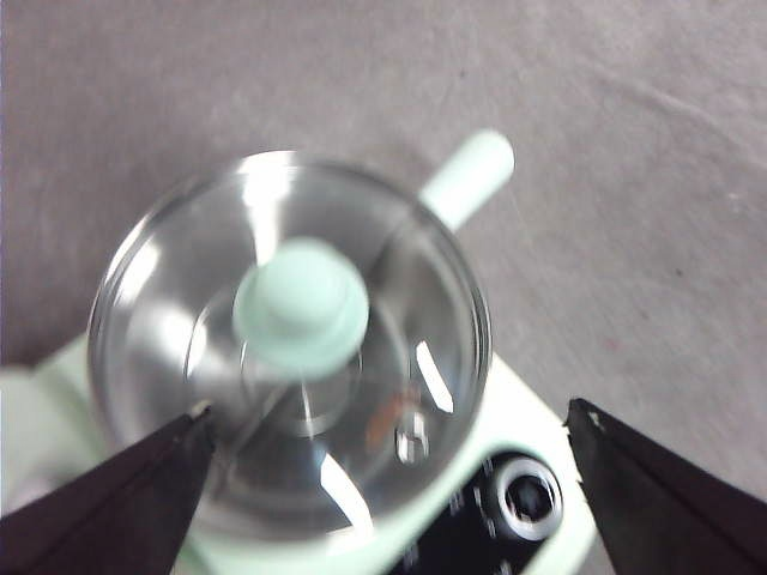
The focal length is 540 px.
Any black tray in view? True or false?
False.

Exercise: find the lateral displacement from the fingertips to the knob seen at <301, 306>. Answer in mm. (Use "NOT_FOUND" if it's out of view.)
31 mm to the left.

